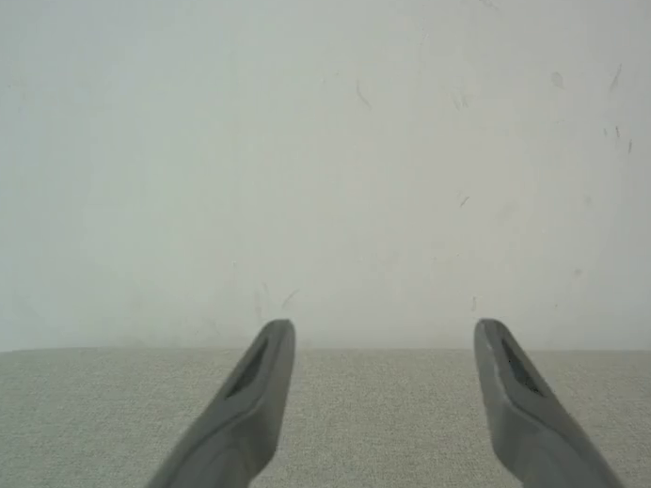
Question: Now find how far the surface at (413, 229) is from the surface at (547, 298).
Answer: I get 7.8 inches.

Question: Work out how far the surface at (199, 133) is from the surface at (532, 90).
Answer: The distance is about 13.9 inches.

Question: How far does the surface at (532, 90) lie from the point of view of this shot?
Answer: Around 18.4 inches.

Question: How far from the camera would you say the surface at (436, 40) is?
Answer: About 18.2 inches.

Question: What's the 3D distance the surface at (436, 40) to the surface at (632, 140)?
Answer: About 9.7 inches.

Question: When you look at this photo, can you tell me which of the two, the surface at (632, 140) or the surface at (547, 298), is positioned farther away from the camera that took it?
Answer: The surface at (547, 298) is deeper.

